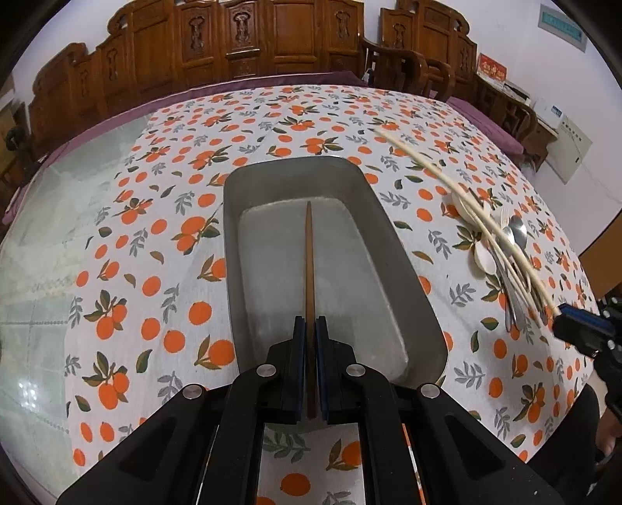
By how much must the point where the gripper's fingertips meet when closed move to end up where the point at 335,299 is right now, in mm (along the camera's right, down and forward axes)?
(21, -6, 63)

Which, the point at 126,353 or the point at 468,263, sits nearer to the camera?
the point at 126,353

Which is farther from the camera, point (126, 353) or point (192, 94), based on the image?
point (192, 94)

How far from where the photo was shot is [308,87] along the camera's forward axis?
0.47 m

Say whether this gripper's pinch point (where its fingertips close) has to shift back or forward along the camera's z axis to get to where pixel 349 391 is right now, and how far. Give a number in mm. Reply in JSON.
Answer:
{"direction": "back", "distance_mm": 58}

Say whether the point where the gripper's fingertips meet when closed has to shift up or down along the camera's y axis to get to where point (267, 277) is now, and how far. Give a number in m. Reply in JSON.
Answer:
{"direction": "up", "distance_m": 0.024}

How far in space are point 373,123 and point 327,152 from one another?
0.500ft

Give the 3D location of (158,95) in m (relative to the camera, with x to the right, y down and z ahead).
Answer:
(-0.758, -0.843, 0.784)

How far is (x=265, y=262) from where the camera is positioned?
0.679 feet

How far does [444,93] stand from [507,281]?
0.77 metres

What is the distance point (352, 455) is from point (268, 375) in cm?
12.2

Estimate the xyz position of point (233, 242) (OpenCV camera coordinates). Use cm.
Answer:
(-6.4, -1.8, 18.9)

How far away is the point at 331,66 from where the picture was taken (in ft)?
2.89

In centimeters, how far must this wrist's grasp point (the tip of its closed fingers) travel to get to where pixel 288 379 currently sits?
5.3

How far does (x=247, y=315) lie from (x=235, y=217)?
0.10 metres

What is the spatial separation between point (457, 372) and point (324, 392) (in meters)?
0.16

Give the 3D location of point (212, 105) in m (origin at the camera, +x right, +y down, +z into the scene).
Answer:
(-0.214, -0.347, 0.405)

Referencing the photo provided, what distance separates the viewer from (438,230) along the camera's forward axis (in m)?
0.24

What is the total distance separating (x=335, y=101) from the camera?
0.42 m

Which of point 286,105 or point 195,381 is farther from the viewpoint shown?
point 286,105

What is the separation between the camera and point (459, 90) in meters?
0.98

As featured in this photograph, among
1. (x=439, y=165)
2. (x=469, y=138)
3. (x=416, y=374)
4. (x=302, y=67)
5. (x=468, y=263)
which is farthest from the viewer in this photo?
(x=302, y=67)

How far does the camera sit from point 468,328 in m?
0.18

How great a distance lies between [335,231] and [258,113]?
1.018 feet

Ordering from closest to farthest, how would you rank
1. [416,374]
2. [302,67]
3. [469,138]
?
[416,374] → [469,138] → [302,67]

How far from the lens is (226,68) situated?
79.5 cm

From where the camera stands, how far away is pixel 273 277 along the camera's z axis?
201 mm
